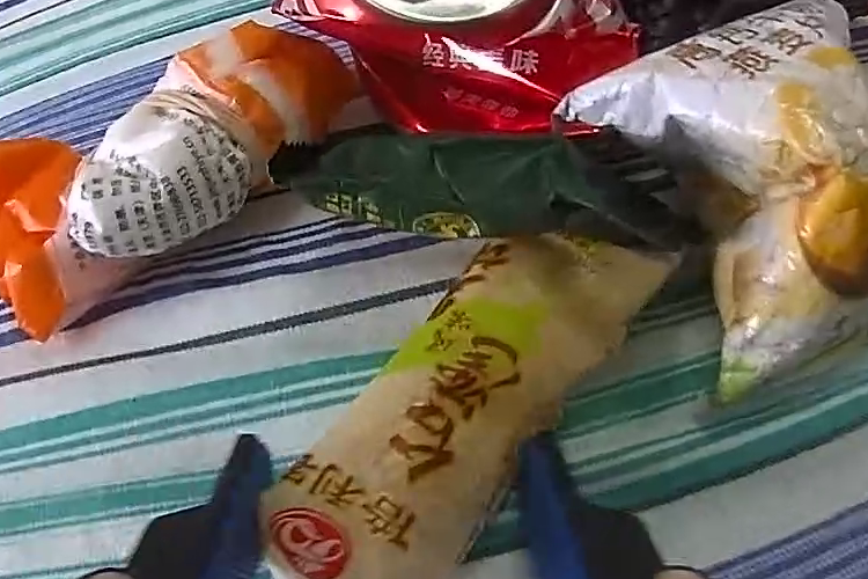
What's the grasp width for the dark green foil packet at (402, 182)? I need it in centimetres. 2.0
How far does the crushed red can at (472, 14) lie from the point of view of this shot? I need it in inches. 5.8
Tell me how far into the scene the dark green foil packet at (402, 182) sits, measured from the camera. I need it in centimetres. 13.4
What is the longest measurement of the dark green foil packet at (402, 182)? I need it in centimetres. 7.6
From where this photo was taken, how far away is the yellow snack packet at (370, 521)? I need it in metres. 0.102
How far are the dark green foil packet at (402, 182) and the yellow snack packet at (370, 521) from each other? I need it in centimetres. 6.4
